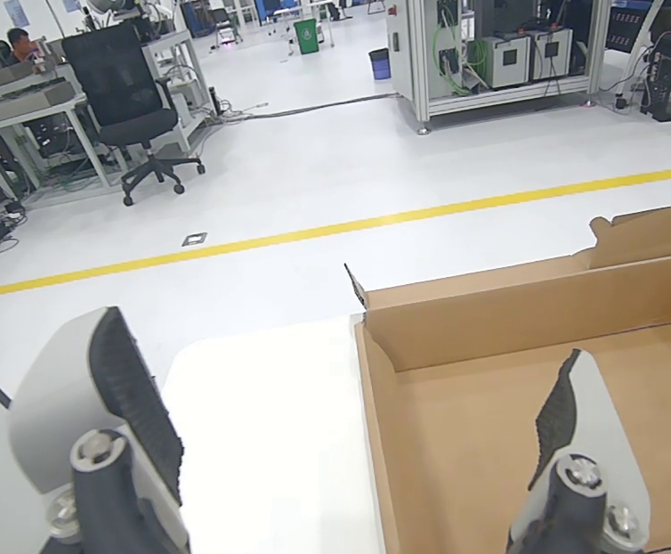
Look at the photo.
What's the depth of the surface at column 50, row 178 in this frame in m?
3.83 meters.
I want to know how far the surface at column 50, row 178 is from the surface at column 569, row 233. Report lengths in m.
4.12 meters.
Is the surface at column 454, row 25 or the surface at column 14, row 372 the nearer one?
The surface at column 14, row 372.
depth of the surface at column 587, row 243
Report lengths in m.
1.71 meters.
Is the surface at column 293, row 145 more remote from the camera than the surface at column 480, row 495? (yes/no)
Yes.
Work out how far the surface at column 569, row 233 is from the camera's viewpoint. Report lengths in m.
1.78 meters.
